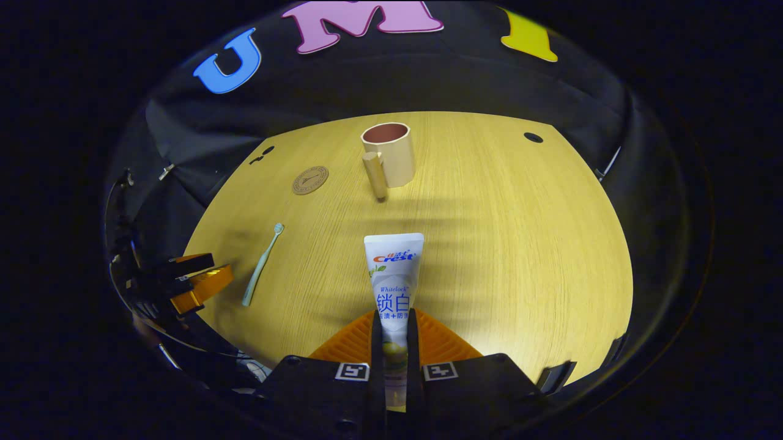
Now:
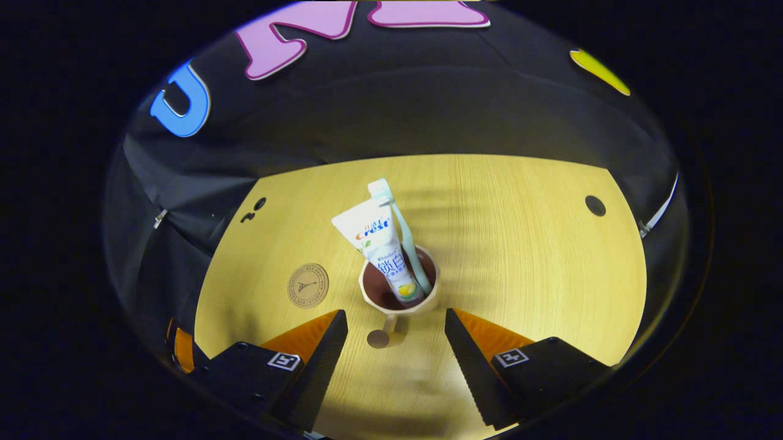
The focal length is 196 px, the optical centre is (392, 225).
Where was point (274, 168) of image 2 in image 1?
[282, 127]
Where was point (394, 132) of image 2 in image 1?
[381, 94]
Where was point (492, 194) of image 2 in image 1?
[446, 128]
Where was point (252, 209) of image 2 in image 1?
[260, 154]
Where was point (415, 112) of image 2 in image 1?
[394, 80]
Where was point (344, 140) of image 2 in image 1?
[346, 100]
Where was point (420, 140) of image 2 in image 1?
[398, 100]
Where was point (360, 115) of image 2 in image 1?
[360, 82]
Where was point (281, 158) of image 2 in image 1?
[293, 116]
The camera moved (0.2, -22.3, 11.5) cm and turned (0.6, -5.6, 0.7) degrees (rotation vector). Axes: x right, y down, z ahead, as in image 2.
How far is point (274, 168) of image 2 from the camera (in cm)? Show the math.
Match in image 1: (282, 127)
Lens distortion: too large to triangulate
Depth by eye ~ 51.2 cm
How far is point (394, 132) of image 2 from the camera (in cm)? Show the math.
Match in image 1: (381, 94)
Lens distortion: too large to triangulate
Depth by eye ~ 33.7 cm
